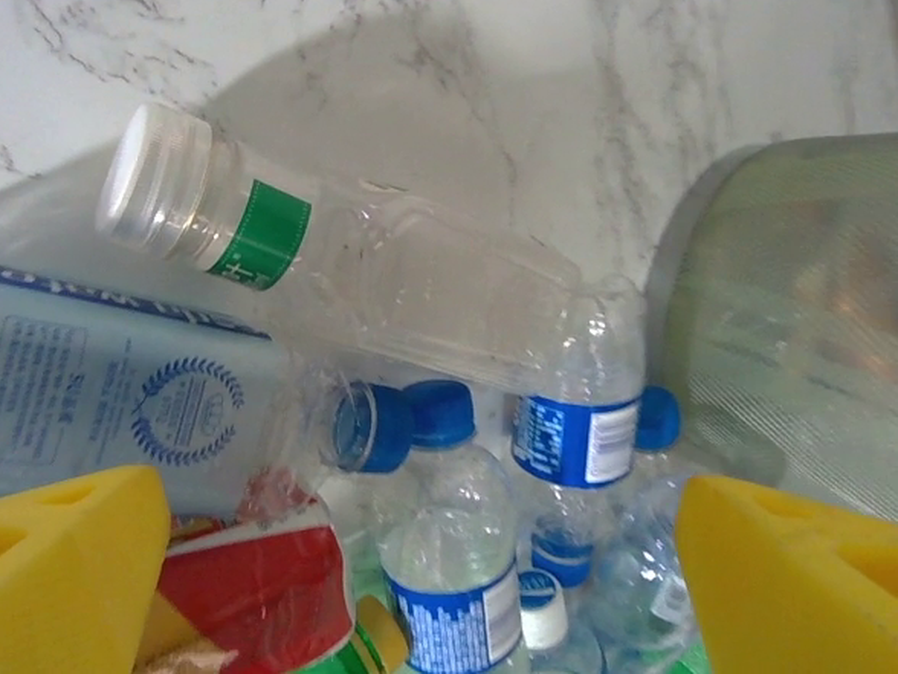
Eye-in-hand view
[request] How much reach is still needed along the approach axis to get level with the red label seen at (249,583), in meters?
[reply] Roughly 0.045 m ahead of the tips.
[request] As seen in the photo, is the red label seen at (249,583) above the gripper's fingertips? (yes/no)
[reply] No.
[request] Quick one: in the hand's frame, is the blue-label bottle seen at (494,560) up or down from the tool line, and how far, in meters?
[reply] It's 0.130 m down.
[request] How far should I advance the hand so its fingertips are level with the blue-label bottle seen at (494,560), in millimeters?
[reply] 87 mm more.
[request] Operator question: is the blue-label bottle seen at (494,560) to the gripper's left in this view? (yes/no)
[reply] No.
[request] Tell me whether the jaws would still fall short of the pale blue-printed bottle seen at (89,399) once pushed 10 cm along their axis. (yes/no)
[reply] No.
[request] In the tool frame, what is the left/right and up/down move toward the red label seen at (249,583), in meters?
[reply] Go 0.049 m to the left and 0.088 m down.
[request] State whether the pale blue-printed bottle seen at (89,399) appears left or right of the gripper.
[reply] Left, no doubt.
